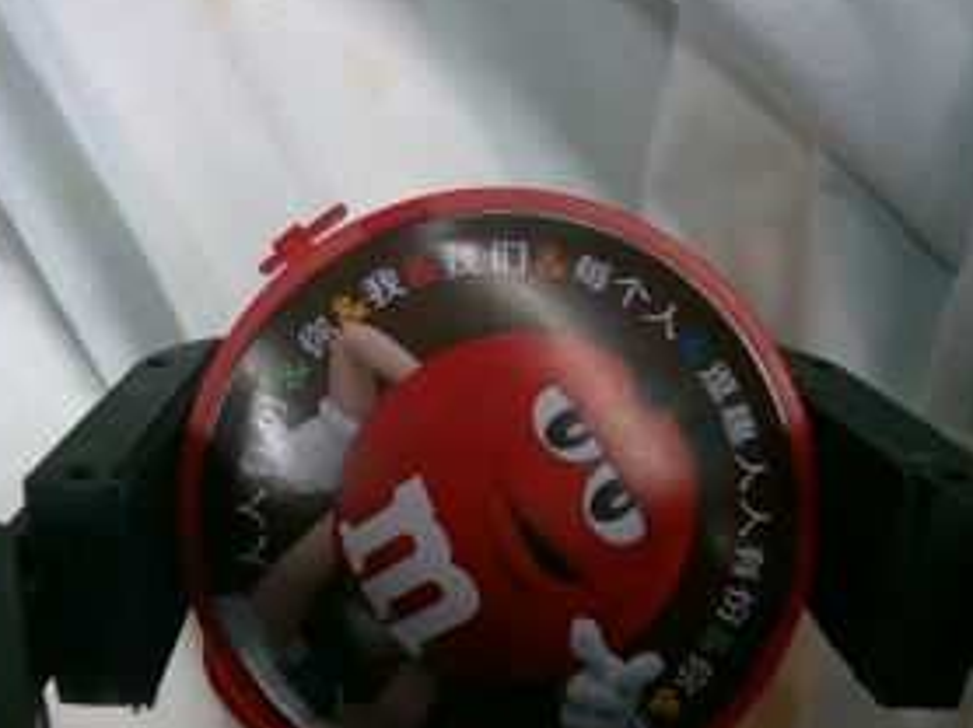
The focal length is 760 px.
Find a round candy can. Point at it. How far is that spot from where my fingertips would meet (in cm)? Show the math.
Where the fingertips would meet: pixel (471, 383), depth ≈ 11.2 cm
Round candy can: pixel (495, 446), depth ≈ 6.4 cm
Forward = object depth − fingertip depth = 6.4 − 11.2 = -4.8 cm
Right of the fingertips ≈ -0.2 cm
Down from the fingertips ≈ 0.2 cm
Straight-line distance = √(forward² + right² + down²) = √((-4.8)² + (-0.2)² + 0.2²) = 4.8 cm
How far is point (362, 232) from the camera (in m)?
0.067
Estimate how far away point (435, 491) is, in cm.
6.4
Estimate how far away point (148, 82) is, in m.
0.148
